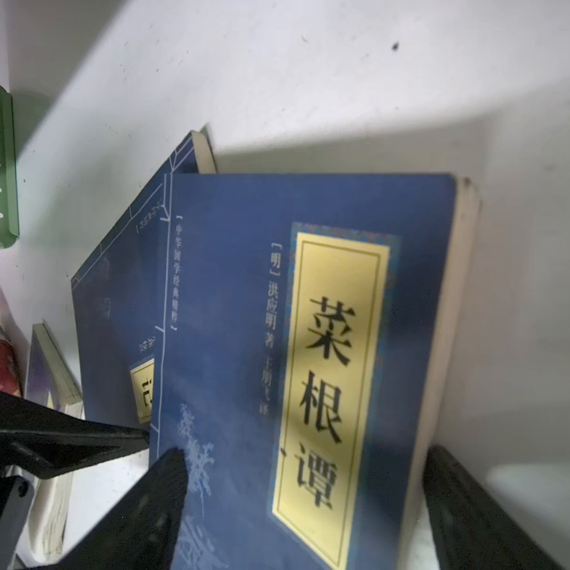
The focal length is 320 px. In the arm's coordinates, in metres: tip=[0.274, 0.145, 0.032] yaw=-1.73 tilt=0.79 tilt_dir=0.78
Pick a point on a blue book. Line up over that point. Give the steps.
Blue book: at (306, 281)
Where the gripper would land: (314, 459)
Error right in the image ≈ -0.003 m
Error up in the image ≈ 0.050 m
Image right, in the arm's axes = (cos(yaw), sin(yaw)) = (cos(-1.73), sin(-1.73)) = (-0.159, -0.987)
Image up, in the arm's axes = (-sin(yaw), cos(yaw)) = (0.987, -0.159)
Move = error right × image right + error up × image up = -0.003 × (-0.159, -0.987) + 0.050 × (0.987, -0.159) = (0.050, -0.005) m
Target = tip + move = (0.274, 0.145) + (0.050, -0.005) = (0.324, 0.140) m
Length of the move = √(0.050² + (-0.005)²) = 0.050 m
Lined up before the move (within 0.02 m)? 0.050 ≥ 0.02, so no
